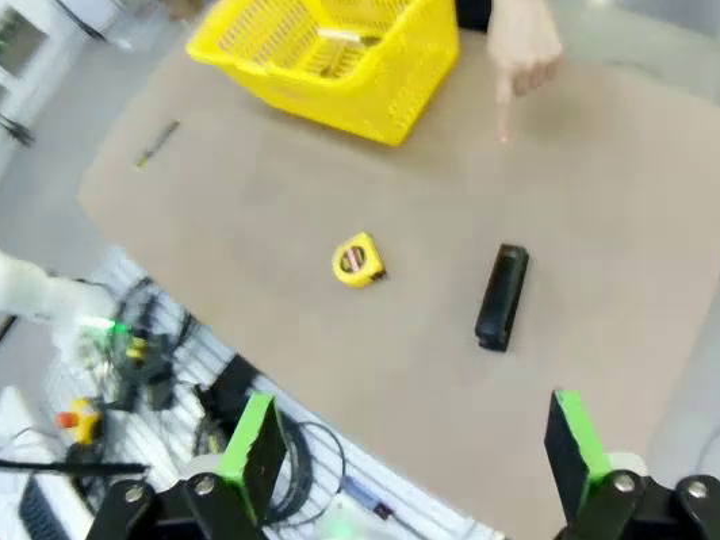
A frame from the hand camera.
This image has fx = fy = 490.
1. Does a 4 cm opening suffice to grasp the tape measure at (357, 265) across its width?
Nope
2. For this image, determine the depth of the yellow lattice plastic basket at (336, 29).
31.9 in
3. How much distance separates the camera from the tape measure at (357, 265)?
23.9 in
